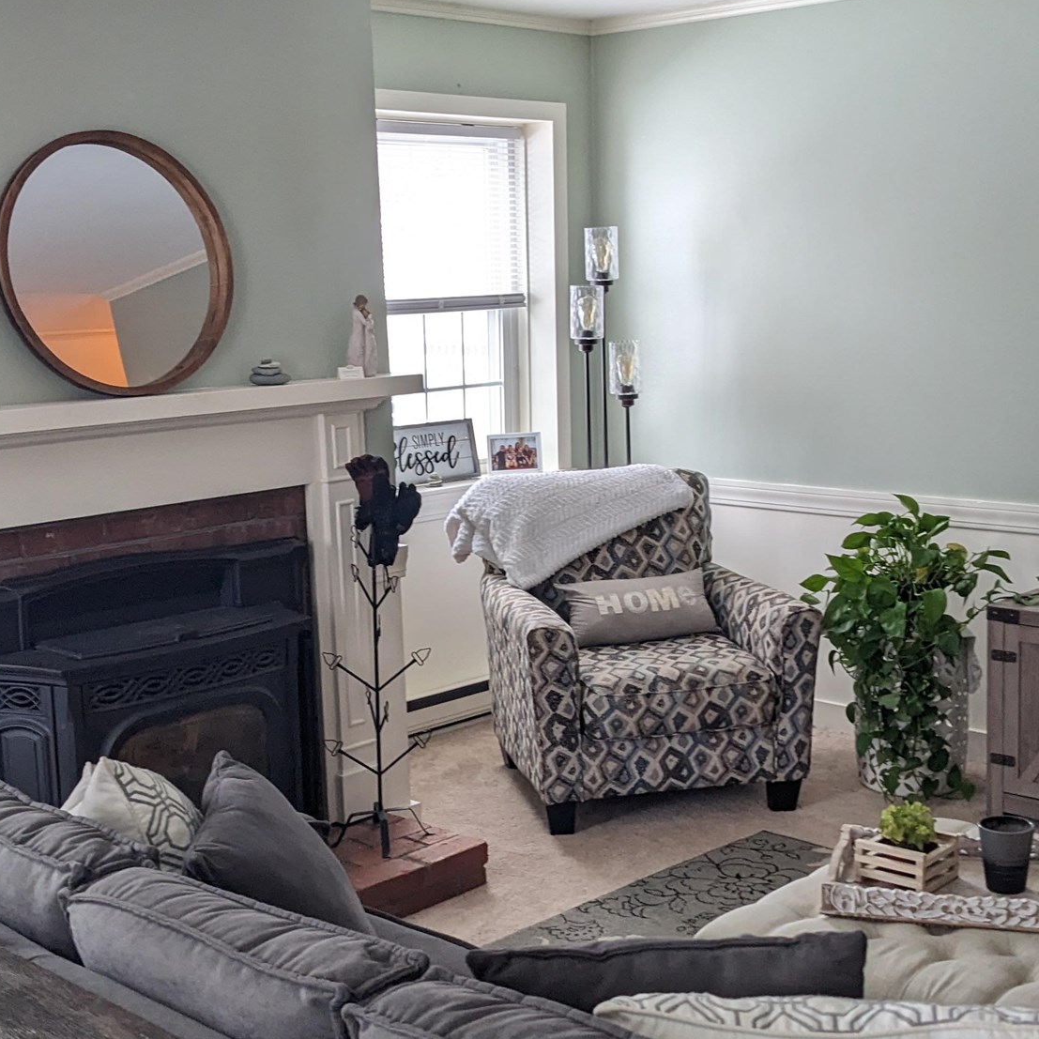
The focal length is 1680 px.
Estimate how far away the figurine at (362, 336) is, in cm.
442.4
